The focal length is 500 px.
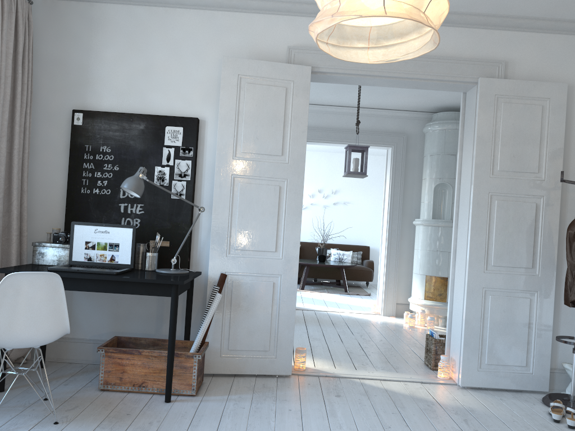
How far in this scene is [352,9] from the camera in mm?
1098

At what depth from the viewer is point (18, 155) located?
11.5 ft

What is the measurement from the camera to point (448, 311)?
409 cm

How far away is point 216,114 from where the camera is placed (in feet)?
12.5

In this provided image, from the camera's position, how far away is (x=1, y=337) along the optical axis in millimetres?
2501

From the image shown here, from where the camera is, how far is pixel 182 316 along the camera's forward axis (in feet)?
12.5

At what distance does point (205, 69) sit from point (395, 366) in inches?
114

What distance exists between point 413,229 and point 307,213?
4.18 meters

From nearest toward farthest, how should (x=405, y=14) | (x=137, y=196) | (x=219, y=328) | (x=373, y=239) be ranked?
(x=405, y=14) → (x=137, y=196) → (x=219, y=328) → (x=373, y=239)

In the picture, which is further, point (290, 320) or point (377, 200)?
point (377, 200)

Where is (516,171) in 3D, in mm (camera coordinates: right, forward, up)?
(1721, 3745, 400)

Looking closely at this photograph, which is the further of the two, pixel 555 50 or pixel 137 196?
pixel 555 50

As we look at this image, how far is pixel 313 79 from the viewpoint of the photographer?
3959mm

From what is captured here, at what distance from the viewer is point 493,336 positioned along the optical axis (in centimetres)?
374

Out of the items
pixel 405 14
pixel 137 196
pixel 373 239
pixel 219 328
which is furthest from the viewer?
pixel 373 239

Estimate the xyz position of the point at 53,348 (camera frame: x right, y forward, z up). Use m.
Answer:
(-1.77, 3.78, -0.94)

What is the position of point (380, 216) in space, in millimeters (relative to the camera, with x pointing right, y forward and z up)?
(2024, 10842, 181)

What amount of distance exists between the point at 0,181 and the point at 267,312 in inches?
80.9

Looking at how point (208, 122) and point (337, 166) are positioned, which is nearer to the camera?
point (208, 122)

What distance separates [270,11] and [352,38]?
2678mm

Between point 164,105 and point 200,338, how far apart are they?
1.77 metres

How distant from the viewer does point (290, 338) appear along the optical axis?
3.73 meters

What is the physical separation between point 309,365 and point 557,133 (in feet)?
8.69
